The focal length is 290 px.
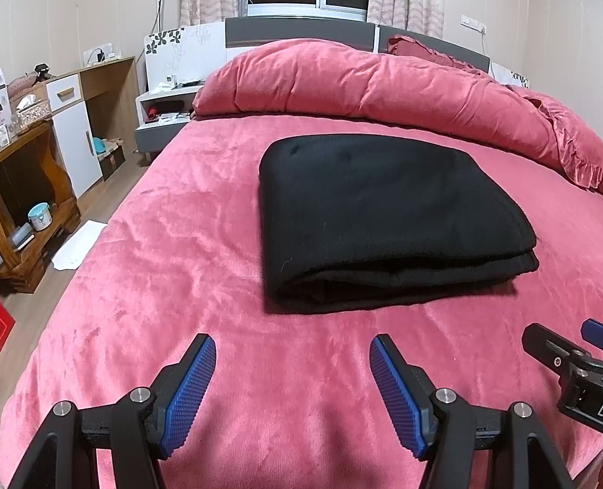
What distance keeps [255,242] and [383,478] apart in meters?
0.241

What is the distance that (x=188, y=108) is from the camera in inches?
61.24

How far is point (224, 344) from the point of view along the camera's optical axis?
0.201 metres

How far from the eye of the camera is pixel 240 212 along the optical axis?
33.5 cm

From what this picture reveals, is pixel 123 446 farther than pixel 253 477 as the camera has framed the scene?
No

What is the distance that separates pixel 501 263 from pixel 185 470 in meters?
0.307

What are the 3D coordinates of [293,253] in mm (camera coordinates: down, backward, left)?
(6, -206, 6)

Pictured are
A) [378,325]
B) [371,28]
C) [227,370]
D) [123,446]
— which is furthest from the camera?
[371,28]

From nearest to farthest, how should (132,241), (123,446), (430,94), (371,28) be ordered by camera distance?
(123,446) → (132,241) → (430,94) → (371,28)

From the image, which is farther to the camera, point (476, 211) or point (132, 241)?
point (132, 241)

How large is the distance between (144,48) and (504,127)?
1991 millimetres

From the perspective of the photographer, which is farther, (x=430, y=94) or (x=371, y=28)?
(x=371, y=28)

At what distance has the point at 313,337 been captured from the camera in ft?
0.698

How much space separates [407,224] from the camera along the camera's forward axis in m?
0.226

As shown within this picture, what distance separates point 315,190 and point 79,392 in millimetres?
262

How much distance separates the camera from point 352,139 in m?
0.335

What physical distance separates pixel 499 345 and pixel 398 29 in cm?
199.4

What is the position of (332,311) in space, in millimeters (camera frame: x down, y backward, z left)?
(55, -233, -26)

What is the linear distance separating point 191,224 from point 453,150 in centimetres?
35.2

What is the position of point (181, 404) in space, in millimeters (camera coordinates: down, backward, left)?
(48, -70, 36)

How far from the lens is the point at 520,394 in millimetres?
166

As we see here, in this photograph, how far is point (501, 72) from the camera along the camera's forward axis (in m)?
1.530

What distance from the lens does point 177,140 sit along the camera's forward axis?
572 mm
